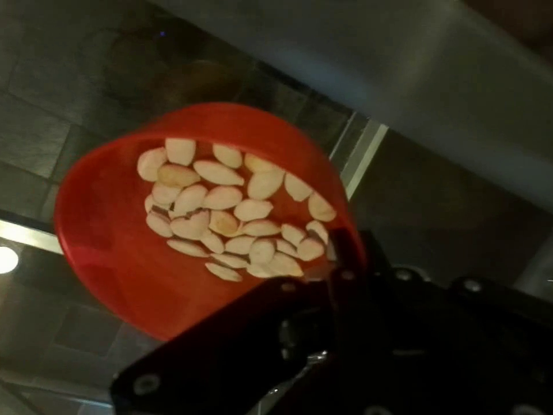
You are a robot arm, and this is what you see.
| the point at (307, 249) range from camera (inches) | 7.8 |
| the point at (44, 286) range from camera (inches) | 13.3 |
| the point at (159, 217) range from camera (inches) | 7.8 |
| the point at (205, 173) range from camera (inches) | 7.3 |
